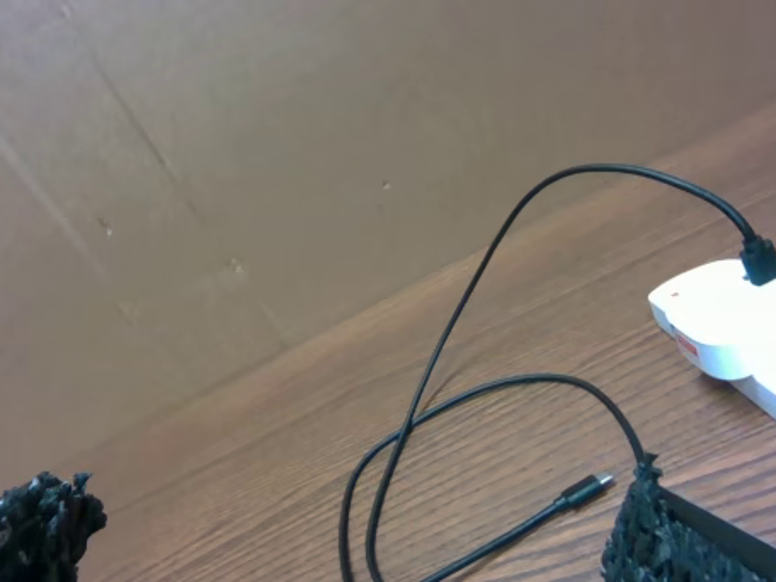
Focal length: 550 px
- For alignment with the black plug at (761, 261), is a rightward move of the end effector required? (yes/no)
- yes
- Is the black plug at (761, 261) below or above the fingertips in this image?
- above
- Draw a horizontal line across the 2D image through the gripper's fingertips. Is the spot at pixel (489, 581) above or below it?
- below
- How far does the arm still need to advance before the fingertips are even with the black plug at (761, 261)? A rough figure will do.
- ~18 cm
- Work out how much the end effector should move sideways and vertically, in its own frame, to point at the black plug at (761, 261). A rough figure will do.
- right by 20 cm, down by 2 cm
